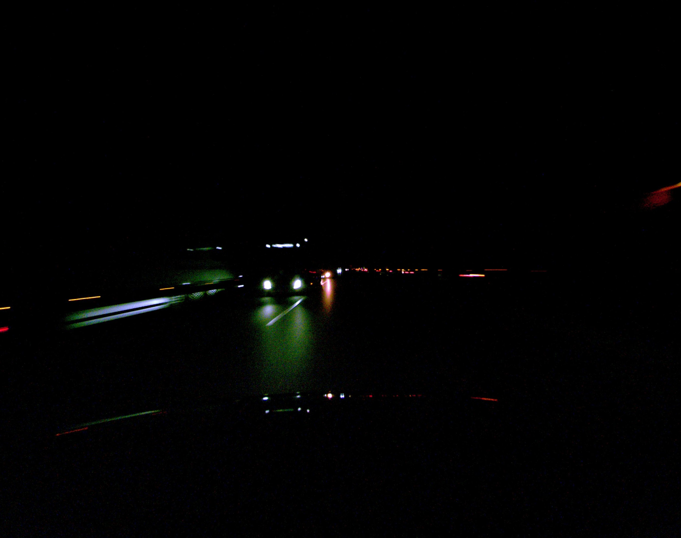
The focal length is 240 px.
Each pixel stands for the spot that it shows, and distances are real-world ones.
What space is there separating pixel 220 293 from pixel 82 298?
675 cm

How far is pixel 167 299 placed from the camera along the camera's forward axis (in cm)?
862

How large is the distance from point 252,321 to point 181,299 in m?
3.68

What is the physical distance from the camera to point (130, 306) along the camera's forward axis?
8.61 meters

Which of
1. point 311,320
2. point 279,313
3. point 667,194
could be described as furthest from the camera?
point 667,194

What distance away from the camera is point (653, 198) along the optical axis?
77.9ft

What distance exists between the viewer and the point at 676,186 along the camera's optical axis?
19922mm

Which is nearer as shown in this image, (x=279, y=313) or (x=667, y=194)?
(x=279, y=313)

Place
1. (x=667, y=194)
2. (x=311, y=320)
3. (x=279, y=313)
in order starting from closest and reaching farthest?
(x=311, y=320), (x=279, y=313), (x=667, y=194)

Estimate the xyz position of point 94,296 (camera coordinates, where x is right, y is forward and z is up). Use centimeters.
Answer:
(-625, 606, -62)

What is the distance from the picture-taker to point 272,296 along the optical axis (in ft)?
50.2

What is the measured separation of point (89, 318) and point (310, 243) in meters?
14.3

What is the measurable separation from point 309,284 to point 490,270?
124 ft

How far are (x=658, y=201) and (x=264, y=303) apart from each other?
3555 centimetres

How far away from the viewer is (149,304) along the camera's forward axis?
7.83m

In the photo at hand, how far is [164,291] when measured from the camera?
8.61 metres

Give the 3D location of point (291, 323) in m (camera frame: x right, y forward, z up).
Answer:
(-1.60, 7.62, -1.64)

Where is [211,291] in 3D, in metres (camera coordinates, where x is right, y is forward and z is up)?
(-6.28, 11.55, -0.97)

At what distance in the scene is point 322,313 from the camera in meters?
9.05

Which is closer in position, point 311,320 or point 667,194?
point 311,320

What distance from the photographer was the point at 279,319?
324 inches

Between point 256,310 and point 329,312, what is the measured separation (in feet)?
11.4
